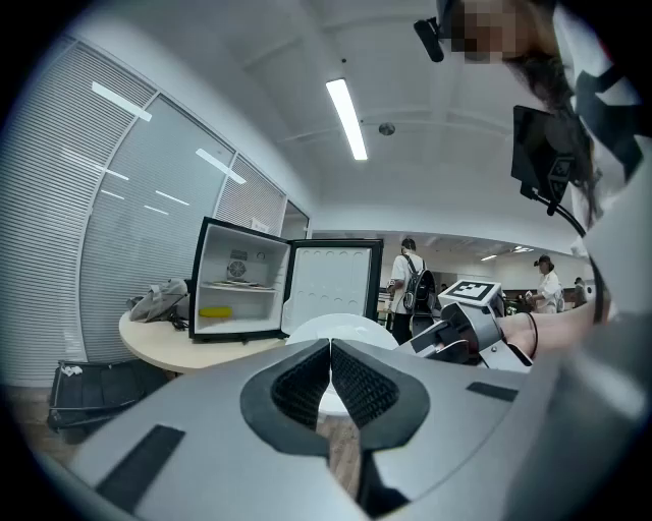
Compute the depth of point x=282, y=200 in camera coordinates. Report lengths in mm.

2475 millimeters.

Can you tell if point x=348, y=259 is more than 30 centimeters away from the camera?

yes

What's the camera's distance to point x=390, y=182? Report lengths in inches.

Roughly 111.4 inches from the viewpoint.

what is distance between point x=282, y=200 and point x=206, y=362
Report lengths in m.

Just about 2.546 meters.

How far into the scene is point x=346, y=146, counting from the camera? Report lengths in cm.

It's about 251.8 centimeters away.

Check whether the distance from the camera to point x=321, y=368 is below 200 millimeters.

yes

